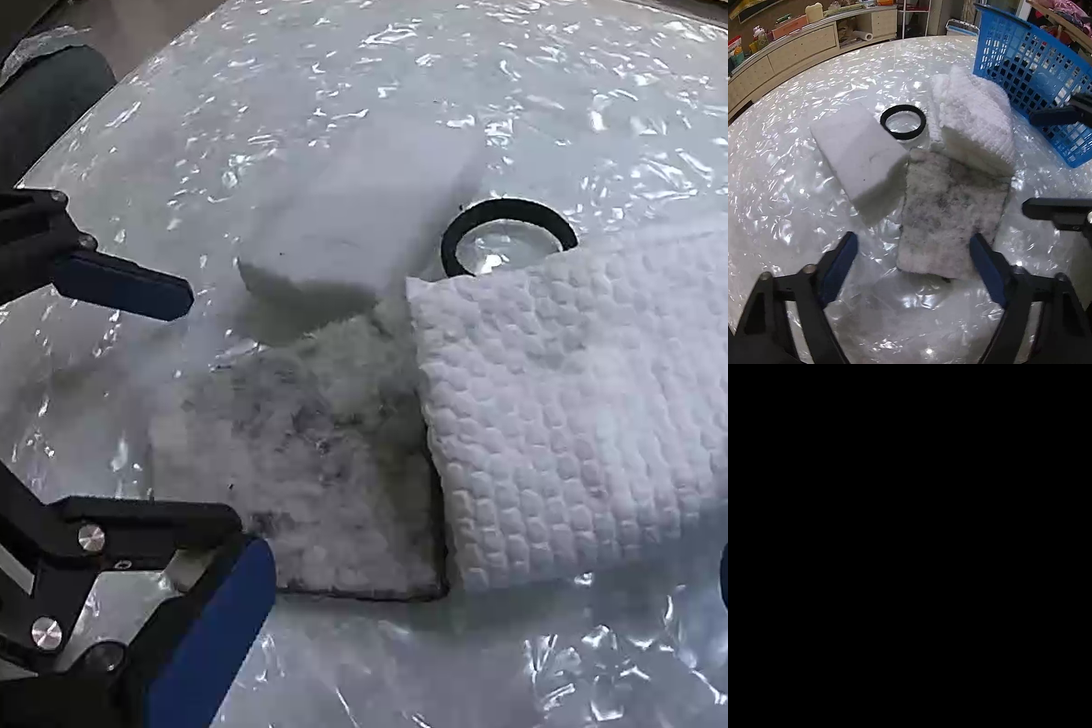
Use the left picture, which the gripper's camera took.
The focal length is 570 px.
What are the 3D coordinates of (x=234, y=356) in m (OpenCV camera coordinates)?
(-0.047, -0.003, 0.201)

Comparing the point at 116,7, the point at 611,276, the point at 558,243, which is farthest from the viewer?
the point at 116,7

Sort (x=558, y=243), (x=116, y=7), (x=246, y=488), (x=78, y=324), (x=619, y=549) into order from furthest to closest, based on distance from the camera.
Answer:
1. (x=116, y=7)
2. (x=78, y=324)
3. (x=558, y=243)
4. (x=246, y=488)
5. (x=619, y=549)

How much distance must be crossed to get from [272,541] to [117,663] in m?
0.082

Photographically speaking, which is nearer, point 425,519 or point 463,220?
point 425,519

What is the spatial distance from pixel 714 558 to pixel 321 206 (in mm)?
175

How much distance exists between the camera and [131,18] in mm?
1667

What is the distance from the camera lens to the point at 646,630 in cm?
12.5

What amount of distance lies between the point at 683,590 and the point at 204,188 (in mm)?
254

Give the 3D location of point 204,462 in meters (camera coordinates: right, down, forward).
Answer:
(-0.051, 0.029, 0.169)

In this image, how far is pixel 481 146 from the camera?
20.2 centimetres

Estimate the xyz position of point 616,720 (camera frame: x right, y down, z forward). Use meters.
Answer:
(0.061, 0.095, 0.115)

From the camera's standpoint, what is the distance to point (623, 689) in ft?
0.390

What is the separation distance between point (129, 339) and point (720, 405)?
0.690 feet

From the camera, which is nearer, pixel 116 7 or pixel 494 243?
pixel 494 243

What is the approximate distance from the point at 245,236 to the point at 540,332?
14.2cm

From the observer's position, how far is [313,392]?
0.172 meters

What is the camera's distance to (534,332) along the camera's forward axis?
136 mm

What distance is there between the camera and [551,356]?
13.3 cm

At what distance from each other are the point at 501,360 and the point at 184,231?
169 mm

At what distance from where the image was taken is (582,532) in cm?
11.9

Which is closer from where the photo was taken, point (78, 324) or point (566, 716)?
point (566, 716)

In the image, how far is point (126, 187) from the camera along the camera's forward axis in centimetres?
27.4
